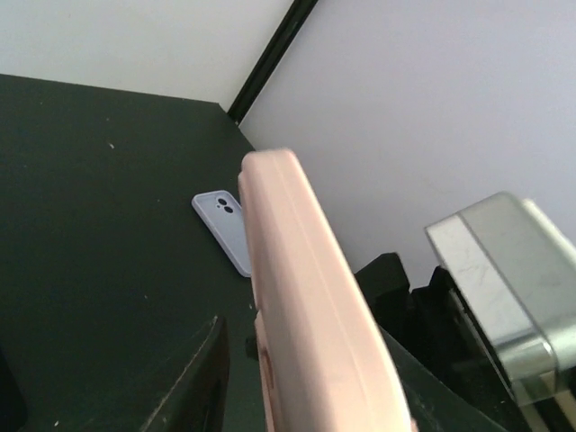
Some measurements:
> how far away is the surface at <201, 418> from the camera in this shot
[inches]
2.9 in
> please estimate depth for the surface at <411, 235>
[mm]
656 mm
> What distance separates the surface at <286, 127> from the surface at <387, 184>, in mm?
260 mm
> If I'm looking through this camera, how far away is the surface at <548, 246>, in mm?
76 mm
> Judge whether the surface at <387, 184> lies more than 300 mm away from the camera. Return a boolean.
true
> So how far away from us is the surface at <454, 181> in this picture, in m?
0.599 m
